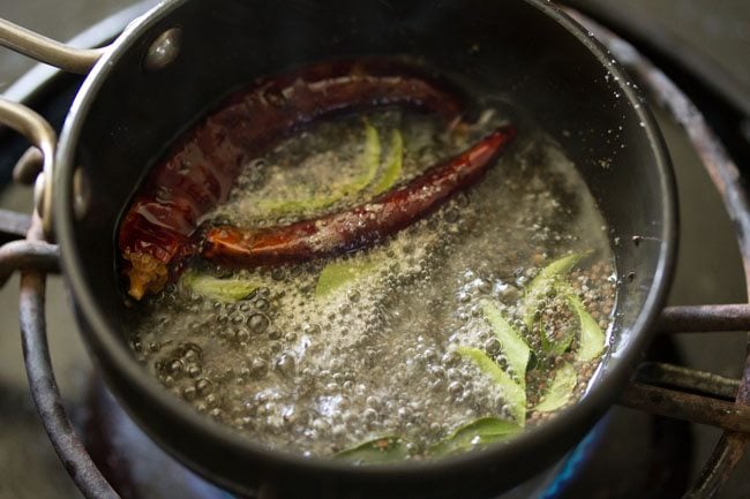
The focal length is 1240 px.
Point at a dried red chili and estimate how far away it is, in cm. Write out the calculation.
Location: (247, 141)
Endpoints: (118, 237), (397, 62)
Size in pixels = √((397 - 118)² + (237 - 62)²) = 329 px
Physical size ≈ 6.5 cm
Depth = focal length × physical size / size in pixels = 1240 × 6.5 / 329 = 24.5 cm
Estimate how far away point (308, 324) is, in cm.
22.3
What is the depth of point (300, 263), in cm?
23.0
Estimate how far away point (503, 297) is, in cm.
22.9
